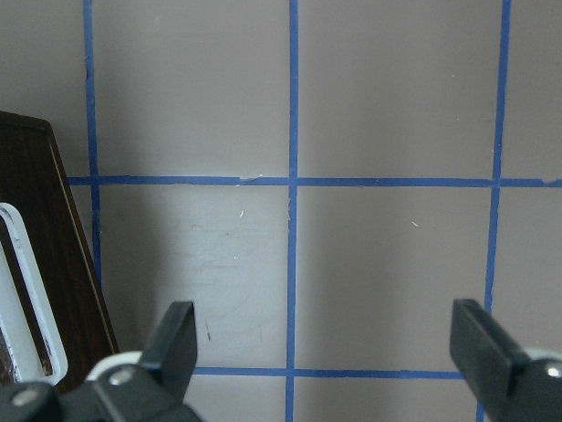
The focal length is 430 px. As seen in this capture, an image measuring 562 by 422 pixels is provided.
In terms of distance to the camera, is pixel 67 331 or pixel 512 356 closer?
pixel 512 356

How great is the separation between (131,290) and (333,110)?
0.324 m

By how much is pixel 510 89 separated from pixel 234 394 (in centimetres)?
48.8

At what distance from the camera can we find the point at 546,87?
1.550 ft

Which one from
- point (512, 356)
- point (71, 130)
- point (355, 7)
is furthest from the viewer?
point (71, 130)

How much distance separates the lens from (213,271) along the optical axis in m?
0.517

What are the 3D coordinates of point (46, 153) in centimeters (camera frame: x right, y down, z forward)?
(-26.4, -6.4, 48.6)

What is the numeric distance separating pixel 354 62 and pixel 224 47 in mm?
148

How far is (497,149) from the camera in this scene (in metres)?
0.483

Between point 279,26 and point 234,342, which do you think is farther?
point 234,342

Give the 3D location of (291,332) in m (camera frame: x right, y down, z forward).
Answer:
(0.013, 0.147, 0.521)

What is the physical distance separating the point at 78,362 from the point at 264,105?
33.9cm

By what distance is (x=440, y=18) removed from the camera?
1.542 feet

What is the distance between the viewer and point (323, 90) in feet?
1.595

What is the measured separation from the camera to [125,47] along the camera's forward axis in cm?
49.2

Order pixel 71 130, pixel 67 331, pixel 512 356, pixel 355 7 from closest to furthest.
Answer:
pixel 512 356 < pixel 67 331 < pixel 355 7 < pixel 71 130

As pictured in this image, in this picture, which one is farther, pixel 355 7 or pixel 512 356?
pixel 355 7

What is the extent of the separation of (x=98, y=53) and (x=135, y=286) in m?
0.276

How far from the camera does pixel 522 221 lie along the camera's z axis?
0.491 meters

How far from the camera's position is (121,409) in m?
0.089

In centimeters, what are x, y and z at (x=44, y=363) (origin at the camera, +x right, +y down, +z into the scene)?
(-20.3, 13.1, 37.2)

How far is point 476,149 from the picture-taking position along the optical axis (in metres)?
0.484

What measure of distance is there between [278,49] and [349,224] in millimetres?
216
